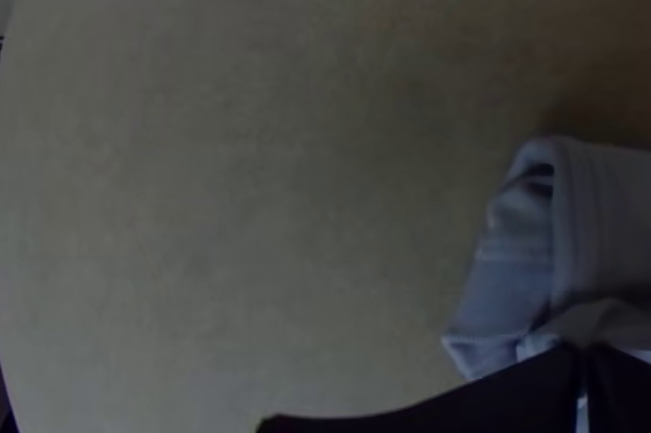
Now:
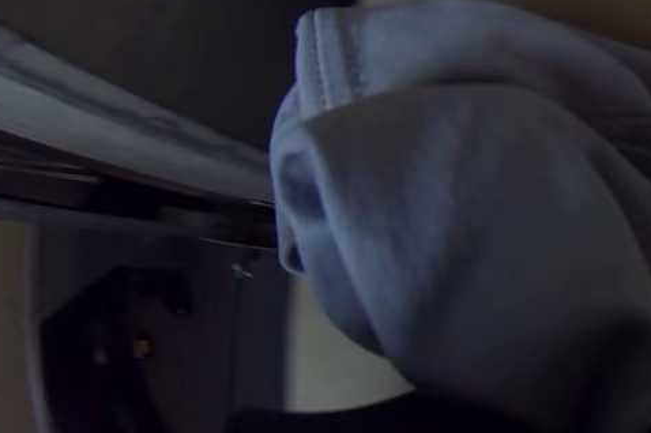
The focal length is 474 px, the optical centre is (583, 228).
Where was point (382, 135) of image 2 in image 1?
moved
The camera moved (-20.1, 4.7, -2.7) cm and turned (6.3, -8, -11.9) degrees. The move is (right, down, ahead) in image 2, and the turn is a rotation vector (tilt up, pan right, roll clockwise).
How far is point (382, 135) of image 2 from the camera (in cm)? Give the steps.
In image 1: it moved, so can't triangulate
Depth ≈ 7.7 cm
